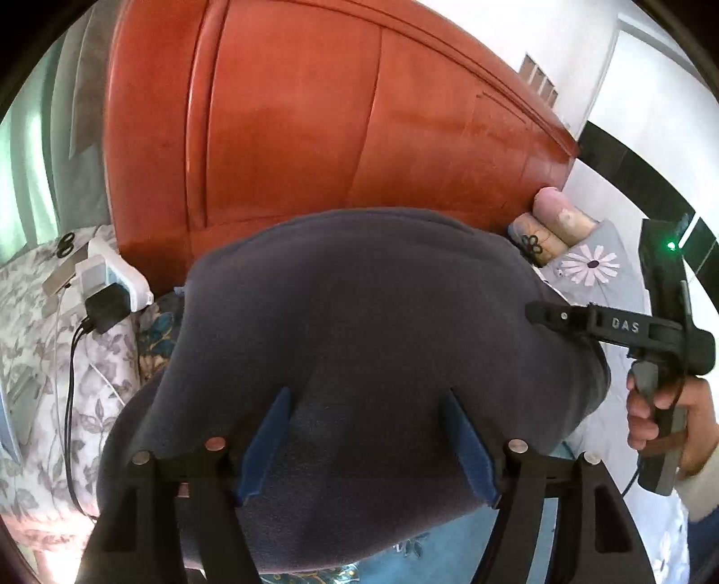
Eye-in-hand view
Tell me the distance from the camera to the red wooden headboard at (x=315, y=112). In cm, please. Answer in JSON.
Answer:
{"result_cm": 34.2}
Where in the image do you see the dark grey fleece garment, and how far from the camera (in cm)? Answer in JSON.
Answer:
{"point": [360, 324], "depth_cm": 12.6}
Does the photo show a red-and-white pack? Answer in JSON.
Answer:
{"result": false}
